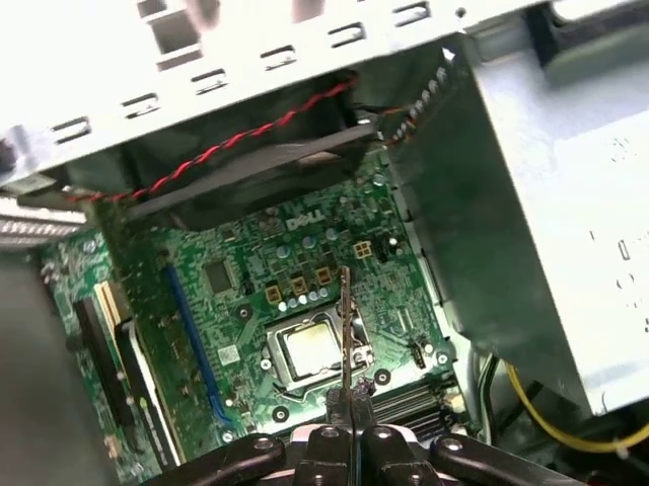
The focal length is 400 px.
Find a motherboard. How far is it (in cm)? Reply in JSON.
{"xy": [230, 323], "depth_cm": 27.8}
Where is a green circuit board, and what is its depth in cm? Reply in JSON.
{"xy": [260, 270], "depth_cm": 27.9}
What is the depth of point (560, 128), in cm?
13.9
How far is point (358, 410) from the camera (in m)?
0.137
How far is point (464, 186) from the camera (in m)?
0.180
